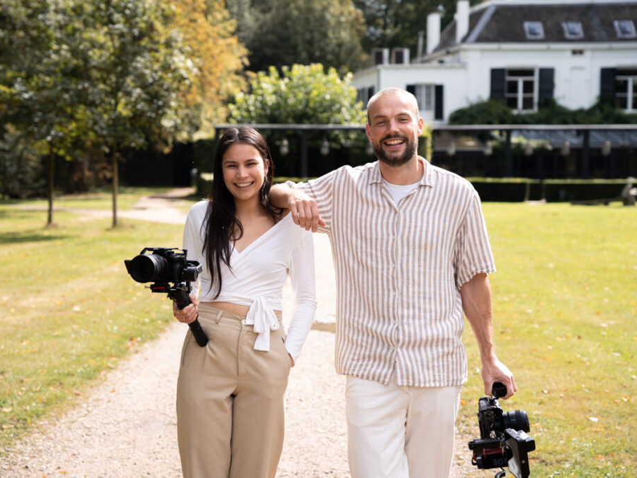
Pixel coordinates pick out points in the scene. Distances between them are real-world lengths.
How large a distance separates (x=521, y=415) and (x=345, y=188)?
1293mm

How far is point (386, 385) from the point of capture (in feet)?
10.7

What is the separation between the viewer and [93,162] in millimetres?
34925

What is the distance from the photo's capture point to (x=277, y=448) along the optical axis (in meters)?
3.35

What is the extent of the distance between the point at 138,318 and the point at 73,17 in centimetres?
1207

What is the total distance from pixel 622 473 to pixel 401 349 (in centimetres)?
280

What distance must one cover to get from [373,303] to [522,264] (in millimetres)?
11775

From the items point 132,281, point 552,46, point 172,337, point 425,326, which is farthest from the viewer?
point 552,46

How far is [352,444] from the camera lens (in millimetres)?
3270

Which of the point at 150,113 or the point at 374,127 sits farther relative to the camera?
the point at 150,113

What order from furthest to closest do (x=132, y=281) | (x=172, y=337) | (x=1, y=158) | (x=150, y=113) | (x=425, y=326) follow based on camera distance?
(x=1, y=158), (x=150, y=113), (x=132, y=281), (x=172, y=337), (x=425, y=326)

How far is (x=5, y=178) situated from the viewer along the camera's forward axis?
31884 millimetres

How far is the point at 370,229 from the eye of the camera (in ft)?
10.9

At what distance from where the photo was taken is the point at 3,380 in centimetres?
719

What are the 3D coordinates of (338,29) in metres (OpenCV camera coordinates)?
(1.25, -13.35, 46.36)

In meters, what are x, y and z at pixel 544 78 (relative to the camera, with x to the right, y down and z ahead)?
(11.88, -8.42, 38.07)

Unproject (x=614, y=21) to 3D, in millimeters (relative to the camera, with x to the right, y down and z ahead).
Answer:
(16108, -11843, 39356)

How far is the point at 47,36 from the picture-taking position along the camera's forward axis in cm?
1917

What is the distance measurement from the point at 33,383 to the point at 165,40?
46.1ft

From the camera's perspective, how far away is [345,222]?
3417 mm

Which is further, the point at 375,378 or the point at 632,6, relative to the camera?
the point at 632,6

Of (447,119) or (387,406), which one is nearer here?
(387,406)

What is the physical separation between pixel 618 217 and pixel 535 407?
17.0 meters
